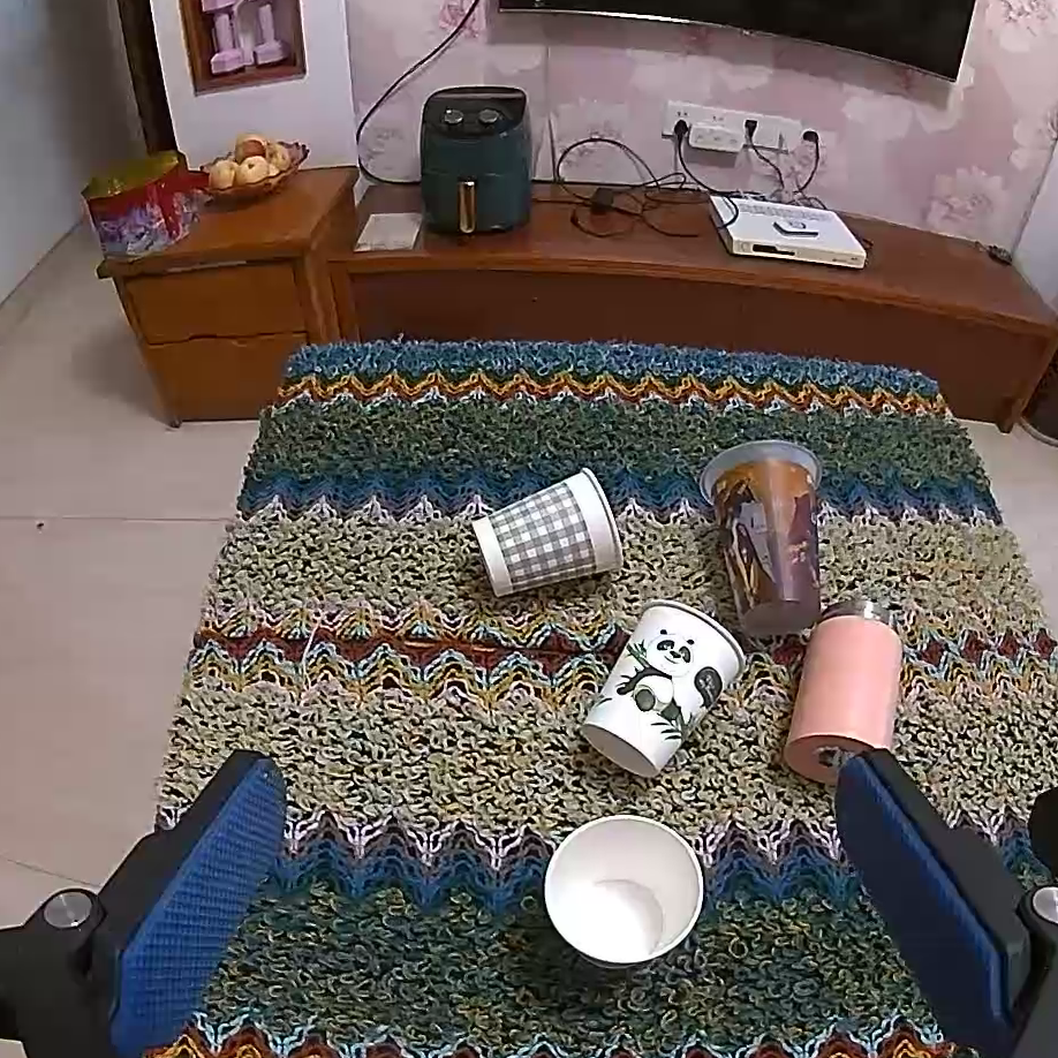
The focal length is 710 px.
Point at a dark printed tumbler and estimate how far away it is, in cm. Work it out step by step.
Position in the image: (765, 535)
Edge pixels: (748, 441), (804, 631)
Apparent size = sqrt((804 - 748)^2 + (631 - 441)^2) = 198 px
Physical size ≈ 13.3 cm
Distance from the camera = focal length * physical size / apparent size = 710 * 13.3 / 198 = 47.7 cm
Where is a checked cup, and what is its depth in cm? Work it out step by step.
Position in the image: (549, 531)
Edge pixels: (483, 559), (613, 516)
Apparent size = sqrt((613 - 483)^2 + (559 - 516)^2) = 137 px
Physical size ≈ 8.6 cm
Distance from the camera = focal length * physical size / apparent size = 710 * 8.6 / 137 = 44.6 cm
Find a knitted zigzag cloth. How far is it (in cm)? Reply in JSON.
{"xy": [437, 1036], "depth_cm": 31.5}
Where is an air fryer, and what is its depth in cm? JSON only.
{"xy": [474, 157], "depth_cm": 122.9}
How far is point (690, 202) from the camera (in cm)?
153.8
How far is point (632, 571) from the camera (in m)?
0.50
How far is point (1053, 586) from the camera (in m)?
1.35
